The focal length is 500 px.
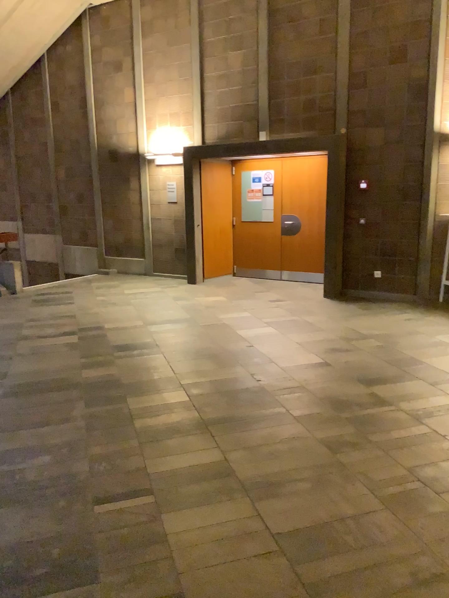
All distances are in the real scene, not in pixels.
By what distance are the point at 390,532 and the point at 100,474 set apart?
151 centimetres

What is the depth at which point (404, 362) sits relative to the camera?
443 centimetres

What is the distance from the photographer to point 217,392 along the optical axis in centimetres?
382

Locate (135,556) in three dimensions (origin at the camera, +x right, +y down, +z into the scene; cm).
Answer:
(-37, 112, 211)

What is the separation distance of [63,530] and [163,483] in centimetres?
55

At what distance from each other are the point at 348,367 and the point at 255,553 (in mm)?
2461

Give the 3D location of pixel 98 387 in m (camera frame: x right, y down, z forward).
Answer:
(-0.99, 0.75, 3.92)

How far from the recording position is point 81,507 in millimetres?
2443

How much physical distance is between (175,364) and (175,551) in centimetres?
234

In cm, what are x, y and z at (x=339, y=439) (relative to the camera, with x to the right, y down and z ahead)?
(71, 91, 307)

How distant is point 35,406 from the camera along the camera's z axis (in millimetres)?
3629

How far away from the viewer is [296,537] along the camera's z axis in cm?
221

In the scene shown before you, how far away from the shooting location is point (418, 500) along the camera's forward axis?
8.05ft

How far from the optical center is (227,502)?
2461 mm

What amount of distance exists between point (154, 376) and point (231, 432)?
3.83 feet

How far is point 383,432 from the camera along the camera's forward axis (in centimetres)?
315

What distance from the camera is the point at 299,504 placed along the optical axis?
7.98ft
